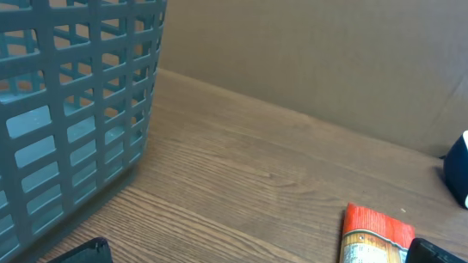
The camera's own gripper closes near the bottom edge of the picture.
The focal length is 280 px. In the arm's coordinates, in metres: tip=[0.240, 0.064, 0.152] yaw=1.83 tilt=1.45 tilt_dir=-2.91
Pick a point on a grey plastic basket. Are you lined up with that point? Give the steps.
Grey plastic basket: pixel (68, 51)
Spot straight below the gripper: below the image
Error right in the image ≈ -0.119 m
Error up in the image ≈ 0.115 m
Image right, in the arm's axes = (cos(yaw), sin(yaw)) = (cos(1.83), sin(1.83)) = (-0.256, 0.967)
Image up, in the arm's axes = (-sin(yaw), cos(yaw)) = (-0.967, -0.256)
Move = error right × image right + error up × image up = -0.119 × (-0.256, 0.967) + 0.115 × (-0.967, -0.256) = (-0.081, -0.145) m
Target = tip + move = (0.240, 0.064) + (-0.081, -0.145) = (0.159, -0.081) m
Length of the move = √((-0.081)² + (-0.145)²) = 0.166 m
Lined up (within 0.02 m)? 0.166 ≥ 0.02, so no
